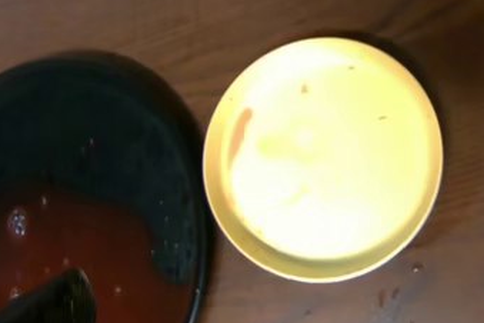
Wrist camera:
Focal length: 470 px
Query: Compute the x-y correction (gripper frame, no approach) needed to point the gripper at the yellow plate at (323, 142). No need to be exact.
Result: right: 1 centimeter; down: 9 centimeters
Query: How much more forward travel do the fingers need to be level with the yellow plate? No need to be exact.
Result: 26 centimeters
